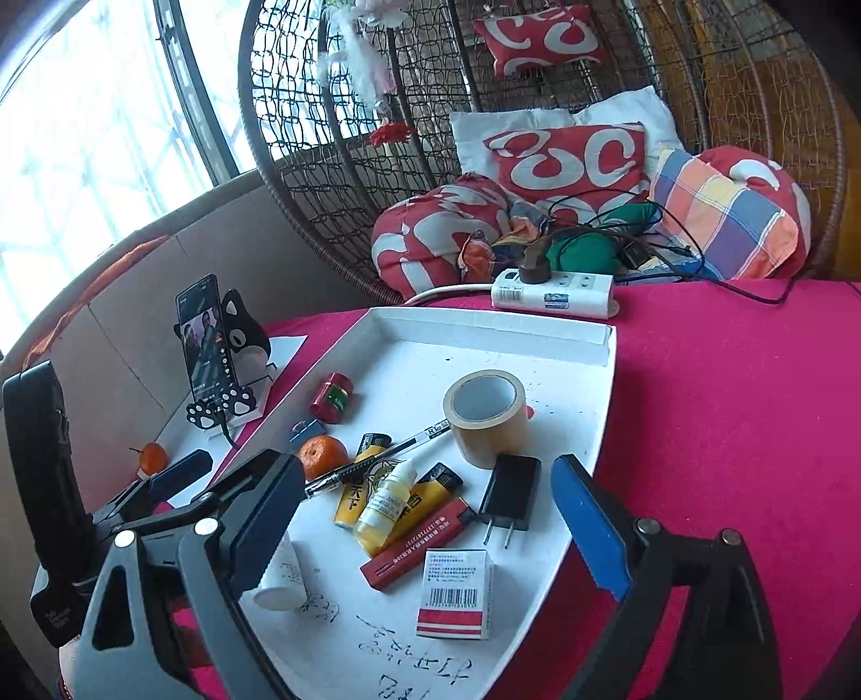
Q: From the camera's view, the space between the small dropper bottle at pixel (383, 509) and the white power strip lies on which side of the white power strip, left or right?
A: left
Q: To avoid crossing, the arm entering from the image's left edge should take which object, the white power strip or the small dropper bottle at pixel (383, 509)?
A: the small dropper bottle
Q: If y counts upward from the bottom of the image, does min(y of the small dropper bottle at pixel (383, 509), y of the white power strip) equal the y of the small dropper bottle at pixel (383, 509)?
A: yes
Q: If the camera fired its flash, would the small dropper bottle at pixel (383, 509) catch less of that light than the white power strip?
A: no
